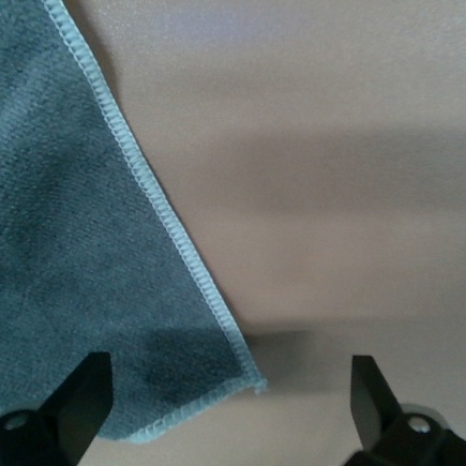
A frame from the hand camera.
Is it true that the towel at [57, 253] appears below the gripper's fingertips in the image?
no
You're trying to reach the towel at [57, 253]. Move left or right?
left
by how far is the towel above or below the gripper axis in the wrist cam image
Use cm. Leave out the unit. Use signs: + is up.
4.5
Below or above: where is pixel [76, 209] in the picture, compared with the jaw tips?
above
